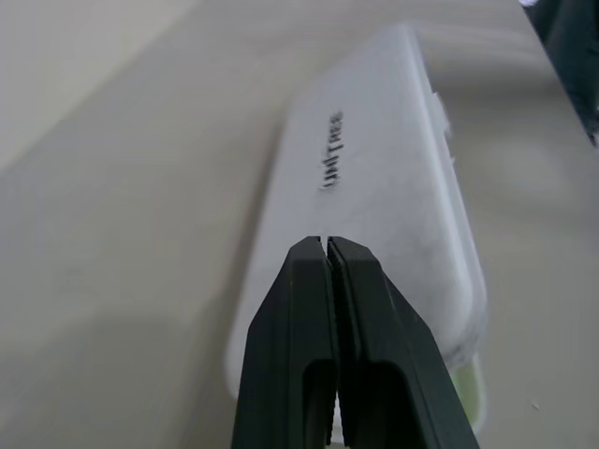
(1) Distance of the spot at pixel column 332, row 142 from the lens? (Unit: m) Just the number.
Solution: 0.167
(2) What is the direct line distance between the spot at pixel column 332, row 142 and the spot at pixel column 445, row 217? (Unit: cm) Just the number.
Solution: 7.8
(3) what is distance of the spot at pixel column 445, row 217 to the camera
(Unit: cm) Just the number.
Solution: 10.1
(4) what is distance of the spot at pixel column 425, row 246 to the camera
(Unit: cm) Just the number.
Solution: 9.9
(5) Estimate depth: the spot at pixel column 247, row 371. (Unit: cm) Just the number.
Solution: 6.1
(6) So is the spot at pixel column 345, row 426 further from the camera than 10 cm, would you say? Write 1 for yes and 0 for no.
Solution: 0
